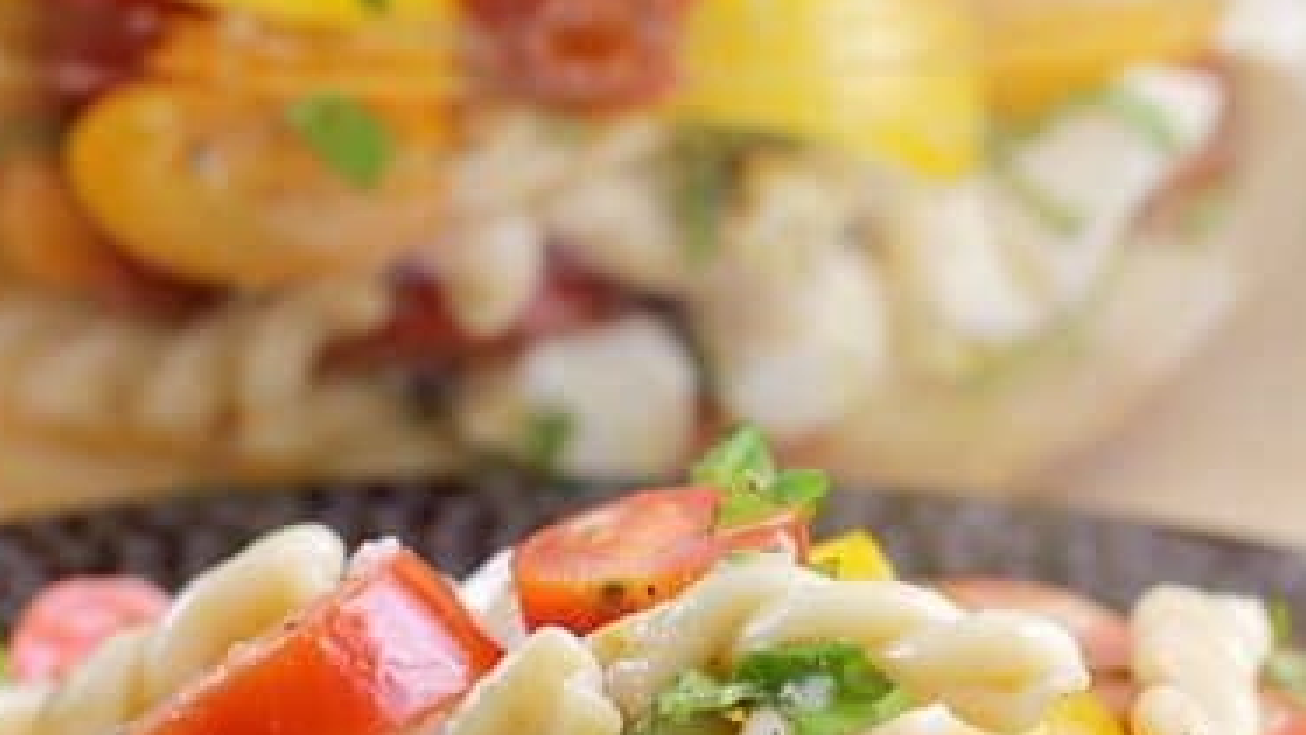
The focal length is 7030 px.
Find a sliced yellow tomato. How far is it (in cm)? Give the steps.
Location: (250, 183)
Edge pixels: (64, 162), (442, 201)
Apparent size = √((442 - 64)² + (201 - 162)²) = 380 px
True size ≈ 4.0 cm
Distance from the camera = focal length · true size / apparent size = 7030 · 4.0 / 380 = 74.0 cm
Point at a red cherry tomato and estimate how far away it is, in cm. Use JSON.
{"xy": [313, 691], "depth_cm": 57.6}
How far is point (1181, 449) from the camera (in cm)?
87.1
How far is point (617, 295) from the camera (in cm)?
76.3
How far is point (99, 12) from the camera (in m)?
0.749
